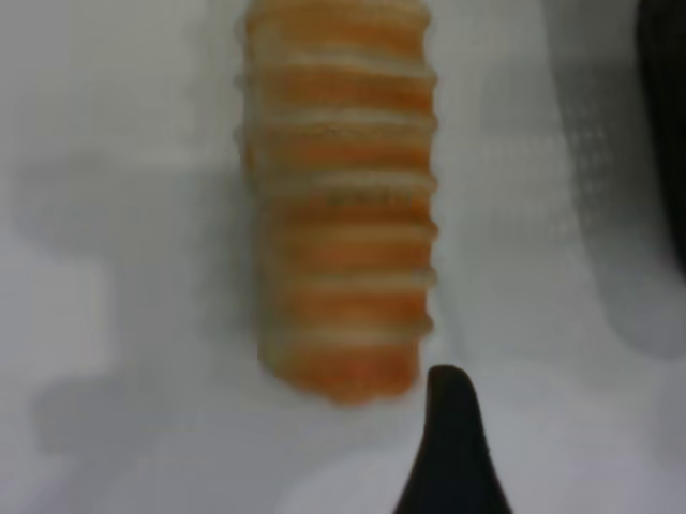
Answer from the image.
Quick one: depth of the point at (373, 152)? Answer: Approx. 8.3 in.
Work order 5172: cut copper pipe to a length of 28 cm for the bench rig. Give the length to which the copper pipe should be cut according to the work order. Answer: The copper pipe should be cut to 28 cm.
Say how far the bread at (341, 205) is from the point at (280, 132). Answer: Approx. 1.3 in.
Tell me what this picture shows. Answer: A blurry close-up shows a long orange-brown object with pale raised stripes on a light surface, with dark gripper parts at the edges.
what depth is the pale table at (119, 269) at Answer: Approx. 8.9 in.
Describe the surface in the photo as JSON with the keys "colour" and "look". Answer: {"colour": "pale grey-white", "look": "smooth, with soft grey shadows"}
Please report the distance between the lens and the bread at (341, 205). Answer: Approx. 8.2 in.
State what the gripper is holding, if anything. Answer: The gripper does not appear to be holding anything.
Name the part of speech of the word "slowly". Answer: The word "slowly" is an adverb.
